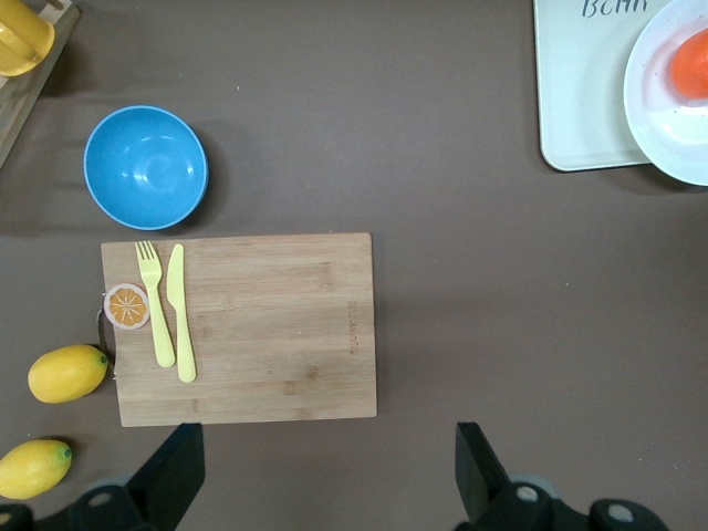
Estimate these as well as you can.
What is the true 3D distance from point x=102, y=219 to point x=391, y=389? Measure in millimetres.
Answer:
approx. 424 mm
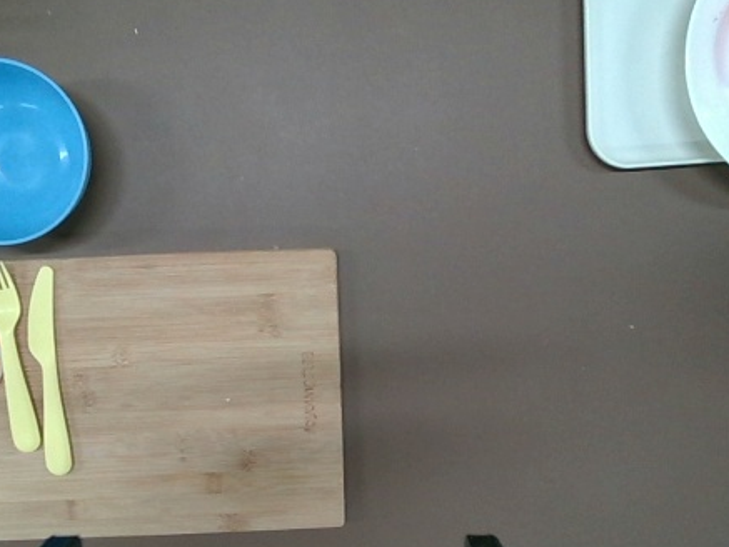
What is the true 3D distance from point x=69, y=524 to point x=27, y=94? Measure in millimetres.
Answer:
approx. 354 mm
